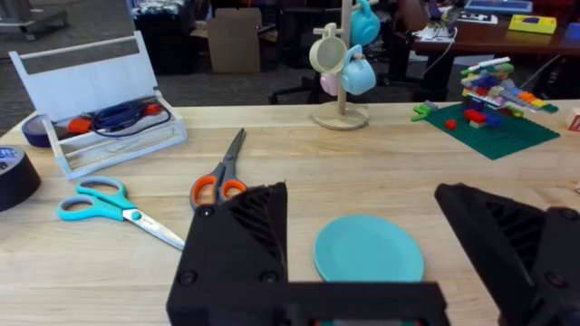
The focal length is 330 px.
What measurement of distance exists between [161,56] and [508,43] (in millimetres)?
2517

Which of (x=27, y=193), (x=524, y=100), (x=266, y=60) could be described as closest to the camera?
(x=27, y=193)

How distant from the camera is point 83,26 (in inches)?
152.74

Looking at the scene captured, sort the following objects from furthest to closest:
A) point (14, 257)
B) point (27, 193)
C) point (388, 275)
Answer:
point (27, 193) > point (14, 257) > point (388, 275)

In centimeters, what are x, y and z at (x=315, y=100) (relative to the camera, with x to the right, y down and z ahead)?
(21.1, -48.6, 245.1)

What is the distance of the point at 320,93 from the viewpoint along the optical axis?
98.02 inches

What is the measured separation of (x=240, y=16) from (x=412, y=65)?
1440mm

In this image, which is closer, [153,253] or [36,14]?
[153,253]

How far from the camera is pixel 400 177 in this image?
471mm

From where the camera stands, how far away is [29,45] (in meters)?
3.355

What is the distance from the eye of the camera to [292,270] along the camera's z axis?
348 mm

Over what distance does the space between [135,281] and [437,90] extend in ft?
5.397

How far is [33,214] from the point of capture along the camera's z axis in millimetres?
423

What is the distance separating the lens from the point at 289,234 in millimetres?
389

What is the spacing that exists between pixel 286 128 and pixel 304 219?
22.8 cm

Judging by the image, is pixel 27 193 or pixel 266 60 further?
pixel 266 60

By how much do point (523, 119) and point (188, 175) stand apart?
58.6cm

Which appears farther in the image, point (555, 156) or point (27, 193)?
point (555, 156)

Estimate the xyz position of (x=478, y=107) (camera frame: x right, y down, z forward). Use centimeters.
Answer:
(33.6, -10.4, 58.0)

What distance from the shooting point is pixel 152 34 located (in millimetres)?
2716

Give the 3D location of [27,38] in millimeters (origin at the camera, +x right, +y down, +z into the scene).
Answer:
(-2773, -1366, 3522)

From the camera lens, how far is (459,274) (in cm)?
34.0

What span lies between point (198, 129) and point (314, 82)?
6.509ft
